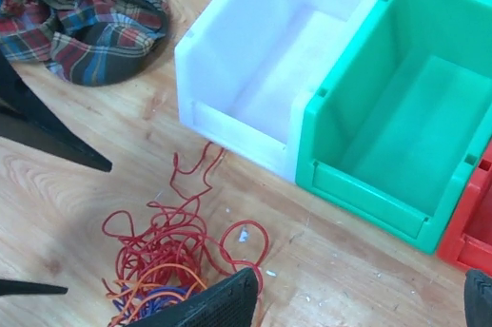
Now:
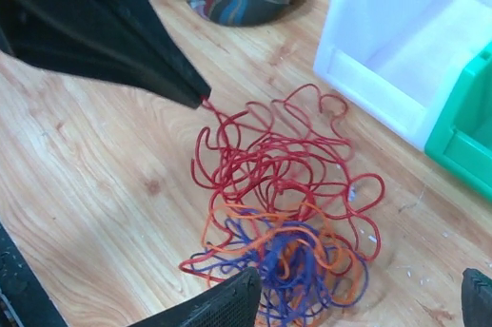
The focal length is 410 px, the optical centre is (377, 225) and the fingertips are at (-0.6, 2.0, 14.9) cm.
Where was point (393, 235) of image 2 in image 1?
[288, 266]
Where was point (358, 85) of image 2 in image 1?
[225, 132]
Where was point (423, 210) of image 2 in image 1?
[312, 236]
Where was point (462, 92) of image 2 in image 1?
[310, 130]
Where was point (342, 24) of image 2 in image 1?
[194, 75]
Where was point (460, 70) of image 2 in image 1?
[302, 111]
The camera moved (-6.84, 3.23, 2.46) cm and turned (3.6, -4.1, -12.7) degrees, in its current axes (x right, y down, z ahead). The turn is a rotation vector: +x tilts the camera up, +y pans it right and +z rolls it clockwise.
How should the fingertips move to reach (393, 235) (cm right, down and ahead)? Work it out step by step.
Match in image 1: (288, 266)
Lens distortion: small
Corrected for the turn = (288, 266) rotated by (-3.6, 4.1, 12.7) degrees = (308, 274)
Disparity in x = 308 - 393 = -85 px
Pixels from centre = 308 - 377 = -69 px
Depth = (focal length × move right - pixels from centre × move ahead) / disparity = (410 × (-6.84) - (-69) × 2.46) / (-85) = (-2804.4 - (-169.74)) / (-85) = -2634.66 / (-85) = 31.0 cm
Right of the camera = (x - centre x) × depth / focal length = (393 - 377) × 31.0 / 410 = 1.2 cm
Down from the camera = (y - centre y) × depth / focal length = (235 - 225) × 31.0 / 410 = 0.8 cm
Offset = (right, down, depth) - fingertips = (1.2, 0.8, 31.0) - (-0.6, 2.0, 14.9) = (1.8, -1.2, 16.1) cm
Would the fingertips close on that exact spot? no
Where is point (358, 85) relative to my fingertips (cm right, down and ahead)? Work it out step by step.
Match in image 1: (225, 132)
Lens distortion: small
Corrected for the turn = (225, 132) rotated by (-3.6, 4.1, 12.7) degrees = (280, 134)
Disparity in x = 280 - 358 = -78 px
Pixels from centre = 280 - 377 = -97 px
Depth = (focal length × move right - pixels from centre × move ahead) / disparity = (410 × (-6.84) - (-97) × 2.46) / (-78) = (-2804.4 - (-238.62)) / (-78) = -2565.78 / (-78) = 32.9 cm
Right of the camera = (x - centre x) × depth / focal length = (358 - 377) × 32.9 / 410 = -1.5 cm
Down from the camera = (y - centre y) × depth / focal length = (85 - 225) × 32.9 / 410 = -11.2 cm
Offset = (right, down, depth) - fingertips = (-1.5, -11.2, 32.9) - (-0.6, 2.0, 14.9) = (-0.9, -13.2, 18.0) cm
Would the fingertips close on that exact spot? no
